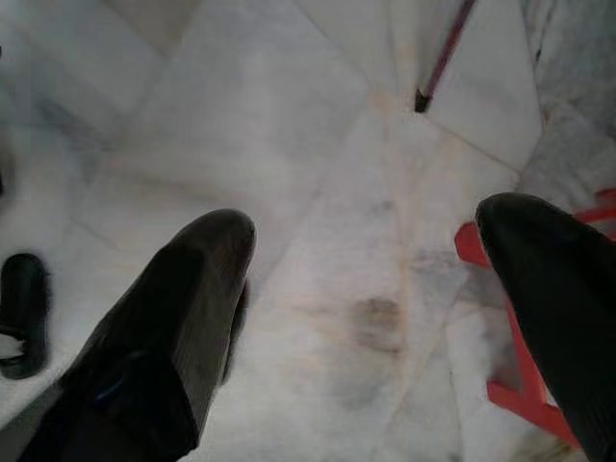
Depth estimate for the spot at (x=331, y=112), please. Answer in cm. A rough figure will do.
66

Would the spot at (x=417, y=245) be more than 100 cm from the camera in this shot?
Nope

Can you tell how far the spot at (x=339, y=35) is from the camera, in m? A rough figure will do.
0.66

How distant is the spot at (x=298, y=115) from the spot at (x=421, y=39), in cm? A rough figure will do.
25

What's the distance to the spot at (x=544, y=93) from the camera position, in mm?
723

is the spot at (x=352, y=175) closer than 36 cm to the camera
Nope

